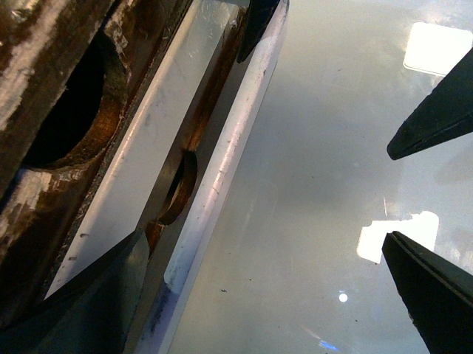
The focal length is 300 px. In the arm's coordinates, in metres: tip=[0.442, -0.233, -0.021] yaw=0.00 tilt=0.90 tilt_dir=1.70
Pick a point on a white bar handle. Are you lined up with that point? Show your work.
White bar handle: at (221, 161)
Where the gripper would land if it went straight down: (275, 270)
Offset right in the picture ≈ -0.014 m
Offset up in the picture ≈ 0.023 m
Picture right, in the arm's axes = (cos(yaw), sin(yaw)) = (cos(0.00), sin(0.00)) = (1.000, 0.000)
Picture up, in the arm's axes = (-sin(yaw), cos(yaw)) = (0.000, 1.000)
Move = offset right × picture right + offset up × picture up = -0.014 × (1.000, 0.000) + 0.023 × (0.000, 1.000) = (-0.014, 0.023) m
New position = tip + move = (0.442, -0.233) + (-0.014, 0.023) = (0.428, -0.210) m
Length of the move = √((-0.014)² + 0.023²) = 0.027 m
Lined up (within 0.02 m)? 0.027 ≥ 0.02, so no
